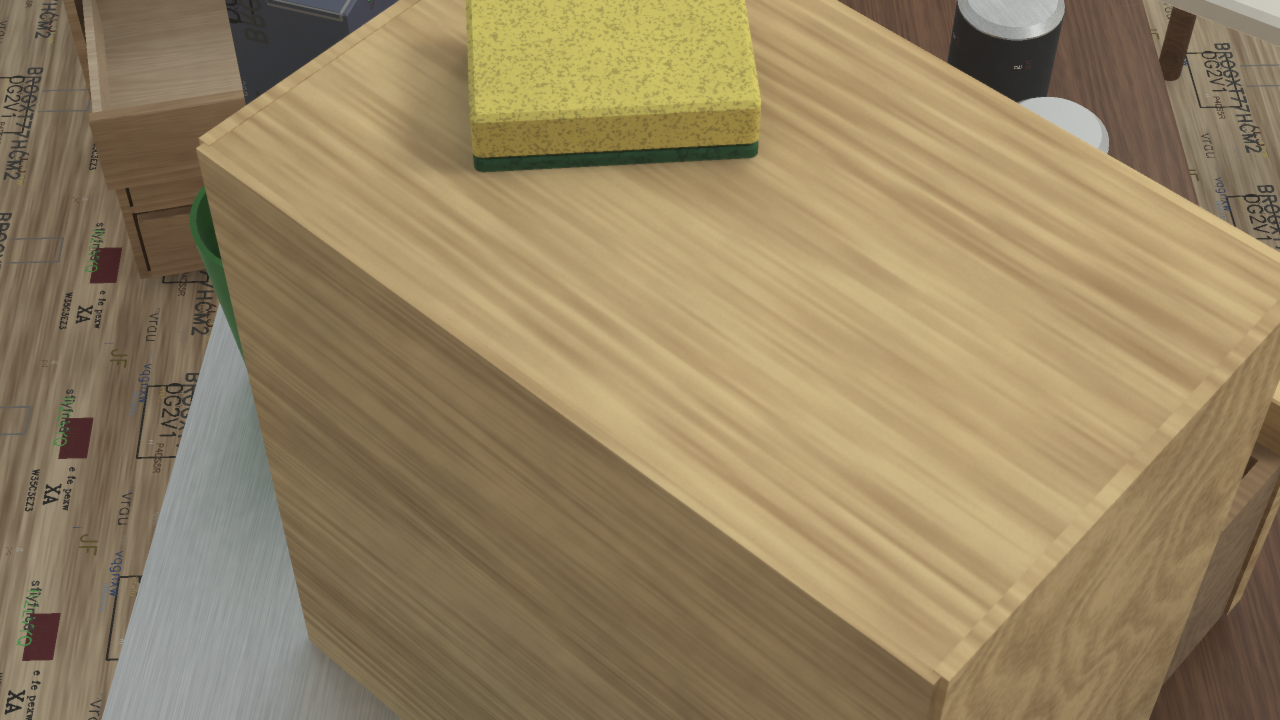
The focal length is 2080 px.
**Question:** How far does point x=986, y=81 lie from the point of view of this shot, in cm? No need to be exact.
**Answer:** 104 cm

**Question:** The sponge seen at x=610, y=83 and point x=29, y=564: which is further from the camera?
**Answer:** point x=29, y=564

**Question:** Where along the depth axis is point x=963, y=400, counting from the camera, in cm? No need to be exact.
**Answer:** 64 cm

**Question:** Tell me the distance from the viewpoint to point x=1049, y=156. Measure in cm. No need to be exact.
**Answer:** 70 cm

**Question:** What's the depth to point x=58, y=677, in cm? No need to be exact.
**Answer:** 190 cm

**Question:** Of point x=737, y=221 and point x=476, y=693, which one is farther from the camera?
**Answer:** point x=476, y=693

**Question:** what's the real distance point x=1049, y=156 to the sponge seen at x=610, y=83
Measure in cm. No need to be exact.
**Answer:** 15 cm

